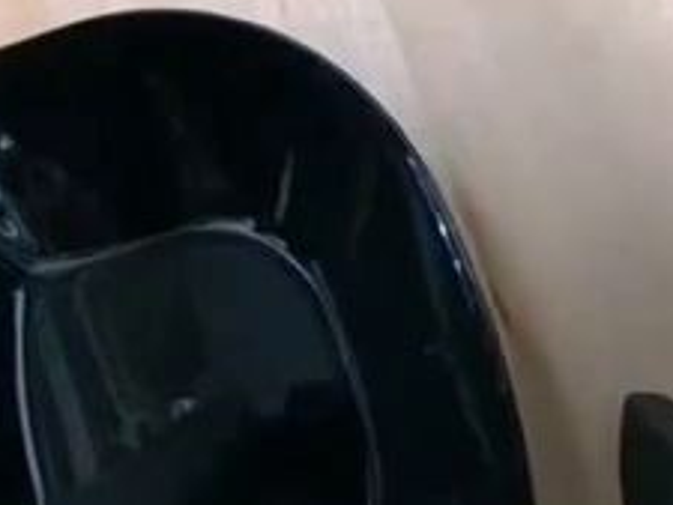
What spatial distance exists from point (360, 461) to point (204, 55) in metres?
0.049

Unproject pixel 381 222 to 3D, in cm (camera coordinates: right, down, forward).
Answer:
(0.5, -0.3, 10.5)

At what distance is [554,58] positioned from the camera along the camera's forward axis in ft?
0.377

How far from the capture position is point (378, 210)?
10.5 centimetres

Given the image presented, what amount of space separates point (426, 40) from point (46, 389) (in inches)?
2.51

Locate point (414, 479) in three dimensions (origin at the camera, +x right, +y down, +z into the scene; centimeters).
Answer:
(0.8, 2.4, 10.3)

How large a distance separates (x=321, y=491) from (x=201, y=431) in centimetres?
2.2

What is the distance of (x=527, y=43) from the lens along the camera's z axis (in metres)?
0.116

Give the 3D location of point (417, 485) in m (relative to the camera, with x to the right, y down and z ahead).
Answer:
(0.009, 0.025, 0.103)

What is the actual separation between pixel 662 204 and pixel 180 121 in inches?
2.20

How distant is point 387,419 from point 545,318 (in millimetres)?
23

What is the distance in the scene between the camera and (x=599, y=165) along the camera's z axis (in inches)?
4.43

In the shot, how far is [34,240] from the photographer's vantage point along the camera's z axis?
12.0 cm

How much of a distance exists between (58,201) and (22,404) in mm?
26

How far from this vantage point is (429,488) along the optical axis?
10.2 centimetres

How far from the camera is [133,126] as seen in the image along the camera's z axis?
11.3cm

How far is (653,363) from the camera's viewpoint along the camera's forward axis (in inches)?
4.29

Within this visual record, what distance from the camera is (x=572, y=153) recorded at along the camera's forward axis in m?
0.113
